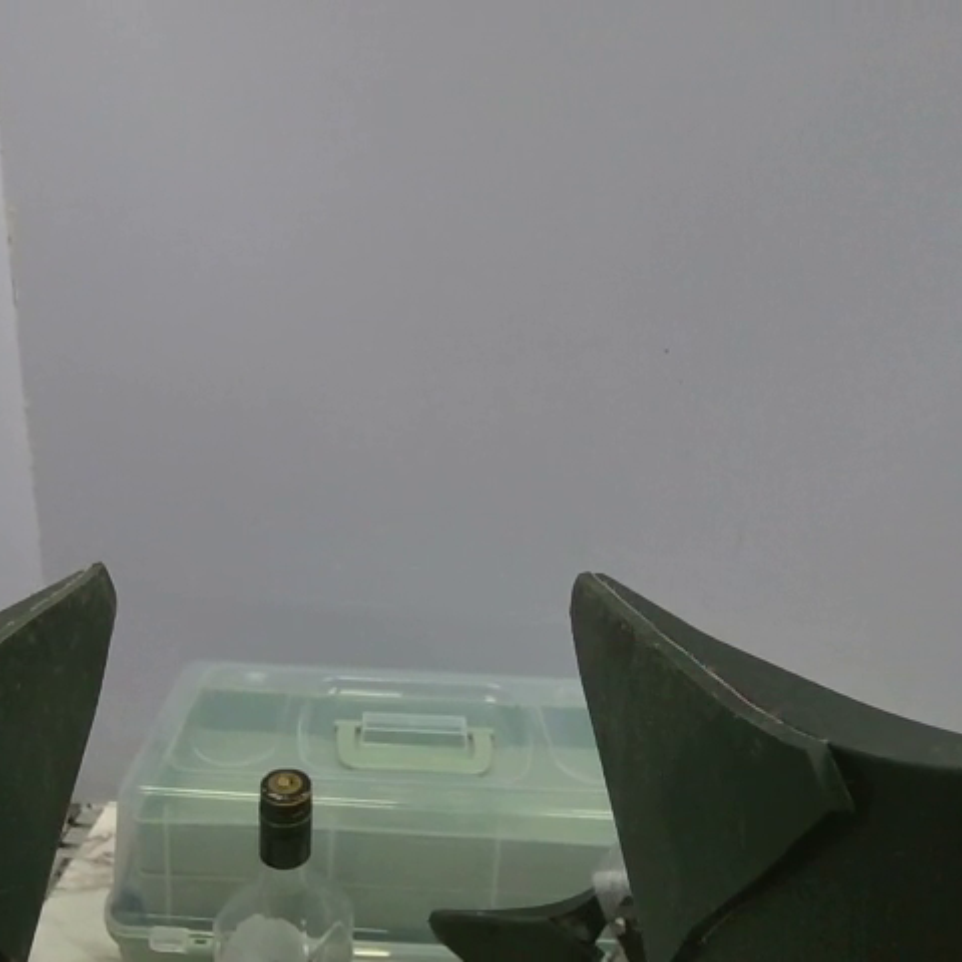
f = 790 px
Right or left: which direction should I push the wine bottle near 293,916 to close its gap with the photo's centre line?
right
After spinning the image half a turn, is the wine bottle near 293,916 on the left-hand side?
no
